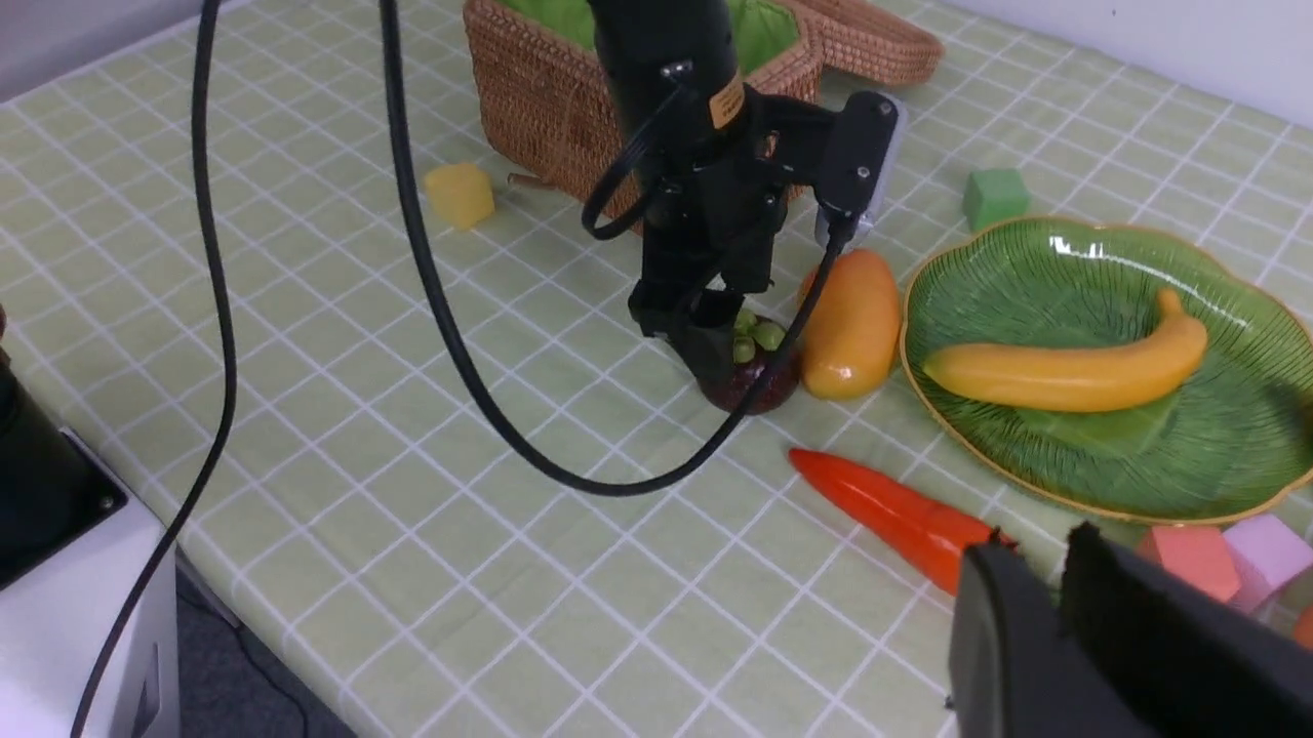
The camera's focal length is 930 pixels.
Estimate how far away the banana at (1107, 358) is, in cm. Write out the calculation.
Real size ≈ 14.9 cm
Edge pixels: (965, 397), (1207, 331)
Size in pixels = √((1207 - 965)² + (397 - 331)²) = 251 px
Distance from the camera = focal length × real size / size in pixels = 930 × 14.9 / 251 = 55.2 cm
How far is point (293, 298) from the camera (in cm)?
66.6
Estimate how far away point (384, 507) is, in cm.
54.7
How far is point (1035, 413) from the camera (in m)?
0.582
